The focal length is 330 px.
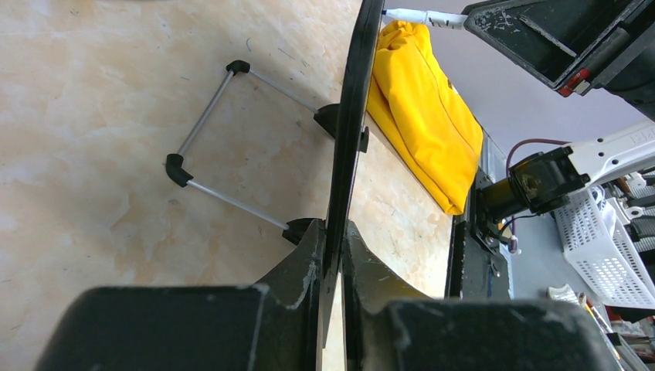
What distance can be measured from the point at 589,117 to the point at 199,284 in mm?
850

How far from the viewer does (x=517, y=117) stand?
777 millimetres

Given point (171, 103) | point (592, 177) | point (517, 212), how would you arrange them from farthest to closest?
point (517, 212), point (592, 177), point (171, 103)

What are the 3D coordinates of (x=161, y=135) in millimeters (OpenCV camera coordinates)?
(-126, -37, 244)

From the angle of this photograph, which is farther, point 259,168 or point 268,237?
point 259,168

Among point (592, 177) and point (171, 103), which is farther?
point (592, 177)

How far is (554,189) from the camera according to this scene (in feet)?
1.57

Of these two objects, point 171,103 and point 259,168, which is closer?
point 171,103

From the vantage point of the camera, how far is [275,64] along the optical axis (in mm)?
374

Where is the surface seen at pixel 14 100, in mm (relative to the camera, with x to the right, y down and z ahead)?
(-185, -49, 192)

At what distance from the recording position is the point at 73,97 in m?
0.21

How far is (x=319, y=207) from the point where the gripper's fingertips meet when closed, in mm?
174

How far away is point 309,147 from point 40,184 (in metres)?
0.22

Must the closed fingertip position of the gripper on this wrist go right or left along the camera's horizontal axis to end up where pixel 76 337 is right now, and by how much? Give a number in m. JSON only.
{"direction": "left", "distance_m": 0.024}

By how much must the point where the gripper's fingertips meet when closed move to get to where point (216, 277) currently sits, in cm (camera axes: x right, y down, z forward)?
(-7.9, 4.4, 7.8)

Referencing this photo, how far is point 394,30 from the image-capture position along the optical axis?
555 mm

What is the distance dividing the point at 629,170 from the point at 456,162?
0.23 m

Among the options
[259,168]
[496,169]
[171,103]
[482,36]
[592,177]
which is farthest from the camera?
[496,169]

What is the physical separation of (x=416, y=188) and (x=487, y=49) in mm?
441

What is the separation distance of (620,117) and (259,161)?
0.80 m

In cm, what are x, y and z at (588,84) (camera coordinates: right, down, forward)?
(17.7, -7.0, 22.8)

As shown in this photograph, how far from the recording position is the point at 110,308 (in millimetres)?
33

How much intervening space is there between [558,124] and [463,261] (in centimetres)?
51.1

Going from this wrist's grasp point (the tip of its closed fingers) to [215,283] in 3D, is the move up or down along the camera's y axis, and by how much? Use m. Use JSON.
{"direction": "down", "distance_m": 0.047}

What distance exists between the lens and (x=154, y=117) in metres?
0.25

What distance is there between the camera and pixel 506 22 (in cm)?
23.0

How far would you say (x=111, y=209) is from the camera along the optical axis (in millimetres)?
202
